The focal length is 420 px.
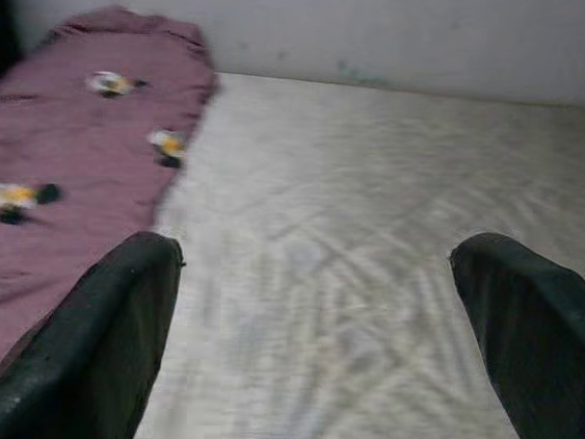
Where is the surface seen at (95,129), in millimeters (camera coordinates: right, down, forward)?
(-409, -186, 875)

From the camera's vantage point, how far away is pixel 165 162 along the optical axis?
834 millimetres

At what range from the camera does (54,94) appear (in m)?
0.964

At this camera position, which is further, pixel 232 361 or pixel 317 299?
pixel 317 299

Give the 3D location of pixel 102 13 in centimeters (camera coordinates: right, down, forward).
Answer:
(-52.3, -56.6, 116.1)

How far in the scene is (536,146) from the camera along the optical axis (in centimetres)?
111.6

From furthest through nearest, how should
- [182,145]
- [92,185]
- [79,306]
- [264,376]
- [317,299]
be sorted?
1. [182,145]
2. [92,185]
3. [317,299]
4. [264,376]
5. [79,306]

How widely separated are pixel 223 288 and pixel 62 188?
354mm

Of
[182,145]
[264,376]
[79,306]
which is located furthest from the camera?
[182,145]

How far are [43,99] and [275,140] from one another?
529 millimetres

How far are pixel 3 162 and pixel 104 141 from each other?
178mm

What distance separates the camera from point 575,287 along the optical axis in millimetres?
71

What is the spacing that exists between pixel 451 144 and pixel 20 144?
95.7 centimetres

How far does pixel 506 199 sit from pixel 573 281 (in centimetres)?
91.0

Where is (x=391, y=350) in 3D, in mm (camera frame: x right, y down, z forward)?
(130, 172, 562)

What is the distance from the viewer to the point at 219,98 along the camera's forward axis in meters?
1.127

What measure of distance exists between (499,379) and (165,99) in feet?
3.396

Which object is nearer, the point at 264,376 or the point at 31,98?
the point at 264,376

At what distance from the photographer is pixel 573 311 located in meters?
0.067

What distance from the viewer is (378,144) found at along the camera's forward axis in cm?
102.0

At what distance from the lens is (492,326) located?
9.0cm

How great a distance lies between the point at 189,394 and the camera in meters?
0.485
